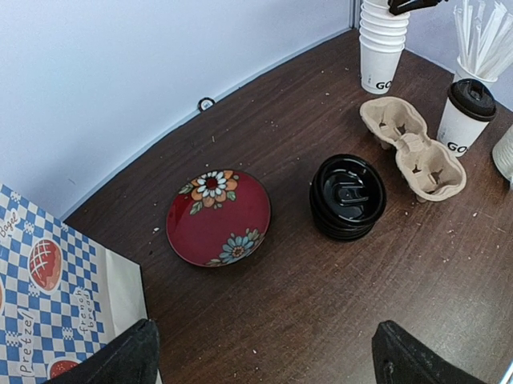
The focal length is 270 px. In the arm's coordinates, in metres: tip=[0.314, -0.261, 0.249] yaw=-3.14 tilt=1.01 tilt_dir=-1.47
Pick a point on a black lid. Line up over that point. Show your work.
Black lid: pixel (470, 96)
Going straight down, the gripper lands at: (295, 350)
Offset right in the image: about 0.294 m
Offset up in the image: about 0.292 m
Image right, in the arm's axes = (cos(yaw), sin(yaw)) = (cos(-3.14), sin(-3.14)) = (-1.000, -0.002)
Image up, in the arm's axes = (-sin(yaw), cos(yaw)) = (0.002, -1.000)
Move = offset right * image right + offset up * image up = 0.294 * (-1.000, -0.002) + 0.292 * (0.002, -1.000) = (-0.293, -0.293) m
Goal = tip + move = (0.314, -0.261) + (-0.293, -0.293) = (0.021, -0.554) m
Length of the move = sqrt((-0.293)^2 + (-0.293)^2) = 0.414 m
Lined up to begin with (within 0.02 m)? 0.414 >= 0.02, so no
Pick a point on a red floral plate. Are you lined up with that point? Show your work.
Red floral plate: pixel (220, 212)
Going straight down, the gripper lands at: (295, 350)
Offset right in the image: about -0.104 m
Offset up in the image: about 0.193 m
Image right, in the arm's axes = (cos(yaw), sin(yaw)) = (cos(-3.14), sin(-3.14)) = (-1.000, -0.002)
Image up, in the arm's axes = (-sin(yaw), cos(yaw)) = (0.002, -1.000)
Move = offset right * image right + offset up * image up = -0.104 * (-1.000, -0.002) + 0.193 * (0.002, -1.000) = (0.104, -0.193) m
Goal = tip + move = (0.314, -0.261) + (0.104, -0.193) = (0.418, -0.454) m
Length of the move = sqrt(0.104^2 + (-0.193)^2) = 0.219 m
Lined up (within 0.02 m)? 0.219 >= 0.02, so no
